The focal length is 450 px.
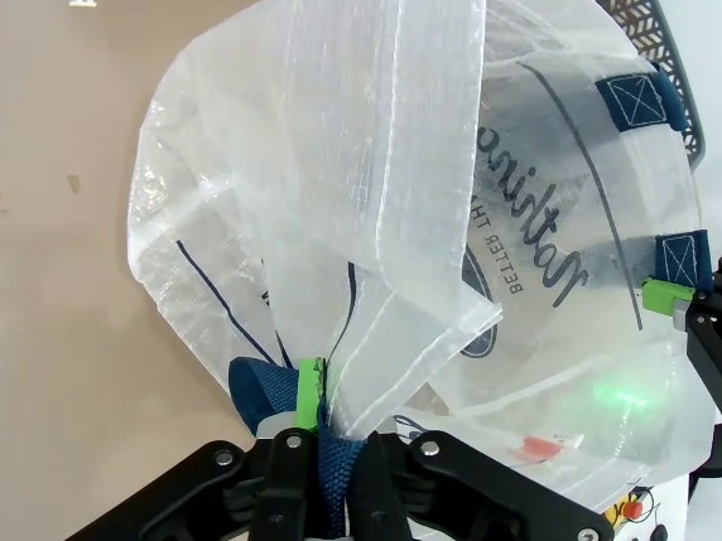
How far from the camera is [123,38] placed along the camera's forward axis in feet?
0.876

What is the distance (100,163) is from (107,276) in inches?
3.05

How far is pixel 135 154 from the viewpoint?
0.915 ft

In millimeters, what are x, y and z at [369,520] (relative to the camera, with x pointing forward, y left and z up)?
(78, -2, -48)

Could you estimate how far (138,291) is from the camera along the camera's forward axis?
284 mm

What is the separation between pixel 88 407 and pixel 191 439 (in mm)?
78

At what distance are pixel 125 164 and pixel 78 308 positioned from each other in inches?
4.02

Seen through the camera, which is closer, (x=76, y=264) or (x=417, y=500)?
(x=417, y=500)

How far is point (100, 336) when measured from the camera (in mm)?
272

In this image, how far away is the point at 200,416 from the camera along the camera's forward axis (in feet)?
0.999

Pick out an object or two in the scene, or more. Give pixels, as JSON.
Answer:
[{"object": "navy handle", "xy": [263, 392]}]

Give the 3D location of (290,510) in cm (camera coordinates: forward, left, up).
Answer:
(7.8, 1.3, -4.6)

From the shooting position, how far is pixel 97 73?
0.857 feet

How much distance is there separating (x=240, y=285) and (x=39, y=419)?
0.176 meters

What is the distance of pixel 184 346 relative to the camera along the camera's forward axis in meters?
0.299

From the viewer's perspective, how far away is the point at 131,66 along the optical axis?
10.73 inches

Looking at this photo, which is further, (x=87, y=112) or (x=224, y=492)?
(x=87, y=112)
